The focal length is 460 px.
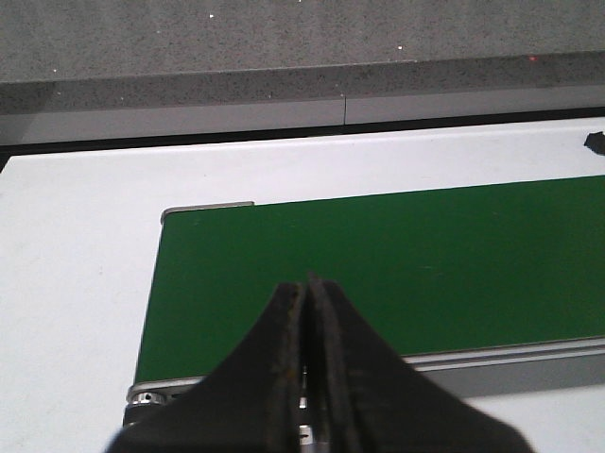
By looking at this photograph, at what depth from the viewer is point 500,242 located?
0.359 meters

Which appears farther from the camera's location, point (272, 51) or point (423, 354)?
point (272, 51)

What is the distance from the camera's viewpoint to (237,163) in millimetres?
547

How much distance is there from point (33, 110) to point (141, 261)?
24.2 centimetres

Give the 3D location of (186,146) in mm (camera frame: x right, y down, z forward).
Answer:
(-144, -73, 572)

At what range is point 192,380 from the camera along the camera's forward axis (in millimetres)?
289

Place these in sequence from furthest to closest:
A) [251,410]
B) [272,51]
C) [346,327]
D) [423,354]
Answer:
[272,51], [423,354], [346,327], [251,410]

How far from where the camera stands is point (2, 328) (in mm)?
396

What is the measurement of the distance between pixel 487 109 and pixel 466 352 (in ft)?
1.236

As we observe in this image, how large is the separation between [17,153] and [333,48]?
0.406 metres

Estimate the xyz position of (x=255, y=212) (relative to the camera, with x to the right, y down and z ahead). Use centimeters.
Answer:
(-4.0, 0.6, 39.1)

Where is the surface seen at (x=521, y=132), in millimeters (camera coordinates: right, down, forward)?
(266, -89, 571)

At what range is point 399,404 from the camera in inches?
2.56

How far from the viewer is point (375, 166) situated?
1.758ft

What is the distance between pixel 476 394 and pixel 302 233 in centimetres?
17.2

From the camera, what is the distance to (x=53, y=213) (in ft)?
1.624

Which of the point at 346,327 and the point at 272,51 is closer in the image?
the point at 346,327

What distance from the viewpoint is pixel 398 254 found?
354 millimetres

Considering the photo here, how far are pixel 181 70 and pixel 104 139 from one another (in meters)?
0.141

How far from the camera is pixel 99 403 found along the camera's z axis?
34.9 cm

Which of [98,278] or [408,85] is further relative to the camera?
[408,85]

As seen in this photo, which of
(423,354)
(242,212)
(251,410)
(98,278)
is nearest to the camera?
(251,410)

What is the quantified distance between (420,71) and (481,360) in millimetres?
339
